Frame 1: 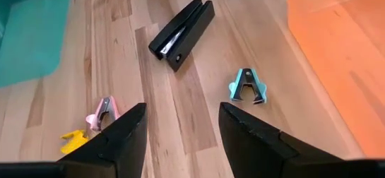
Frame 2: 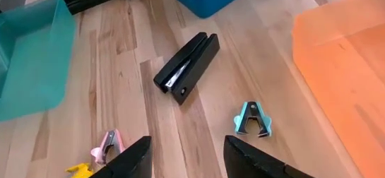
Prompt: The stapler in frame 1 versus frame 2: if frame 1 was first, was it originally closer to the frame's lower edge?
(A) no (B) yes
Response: (A)

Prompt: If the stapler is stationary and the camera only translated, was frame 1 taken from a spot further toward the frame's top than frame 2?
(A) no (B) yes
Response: (A)

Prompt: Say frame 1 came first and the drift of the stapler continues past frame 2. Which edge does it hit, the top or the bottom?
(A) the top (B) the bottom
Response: (B)

